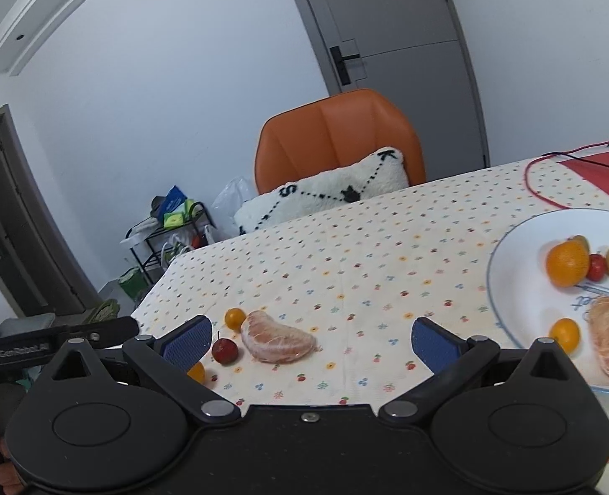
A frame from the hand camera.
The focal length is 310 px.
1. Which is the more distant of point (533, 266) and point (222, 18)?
point (222, 18)
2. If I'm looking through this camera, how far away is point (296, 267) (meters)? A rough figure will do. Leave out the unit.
0.4
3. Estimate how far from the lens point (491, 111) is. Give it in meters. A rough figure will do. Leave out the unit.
1.4
